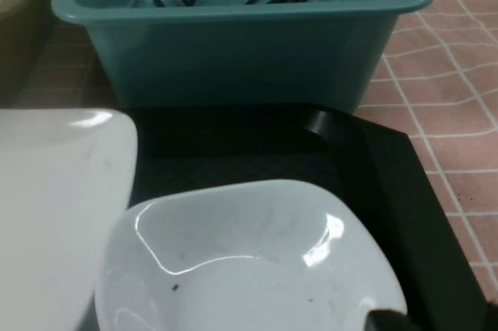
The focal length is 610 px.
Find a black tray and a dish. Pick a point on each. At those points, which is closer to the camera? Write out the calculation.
Black tray: pixel (213, 145), depth ≈ 40.5 cm
Dish: pixel (246, 278), depth ≈ 30.9 cm
Depths: 30.9 < 40.5
Closer: dish
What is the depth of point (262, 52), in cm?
37.9
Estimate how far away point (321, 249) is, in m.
0.302
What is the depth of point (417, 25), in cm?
54.1
